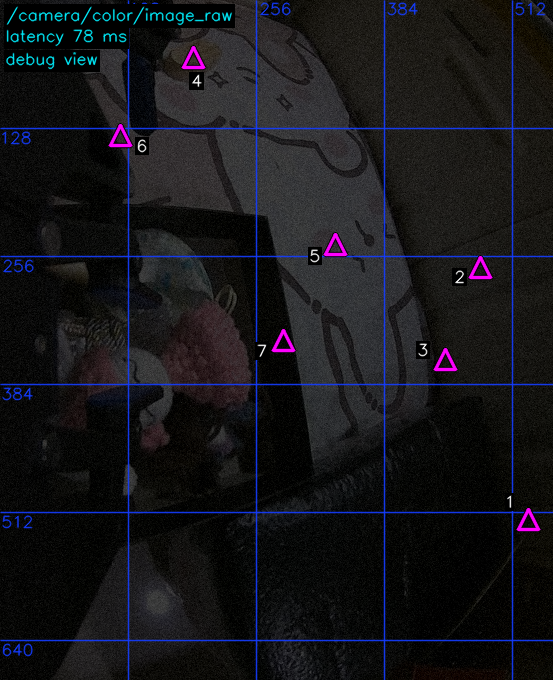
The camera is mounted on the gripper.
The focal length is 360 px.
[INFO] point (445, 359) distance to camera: 45.2 centimetres
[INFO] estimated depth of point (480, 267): 39.5 centimetres
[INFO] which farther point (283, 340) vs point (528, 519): point (528, 519)
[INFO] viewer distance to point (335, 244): 39.9 centimetres
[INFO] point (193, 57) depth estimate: 31.5 centimetres
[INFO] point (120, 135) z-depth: 26.9 centimetres
